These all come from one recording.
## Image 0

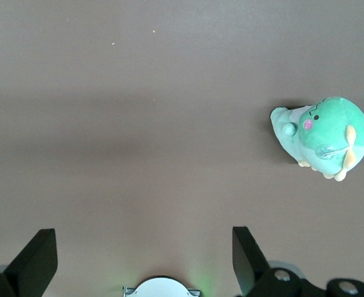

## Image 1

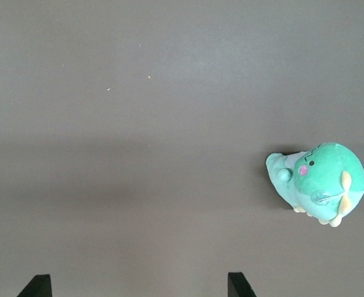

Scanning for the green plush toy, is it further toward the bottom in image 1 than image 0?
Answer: yes
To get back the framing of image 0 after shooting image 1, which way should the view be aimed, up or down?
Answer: down
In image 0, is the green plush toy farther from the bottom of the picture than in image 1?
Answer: yes
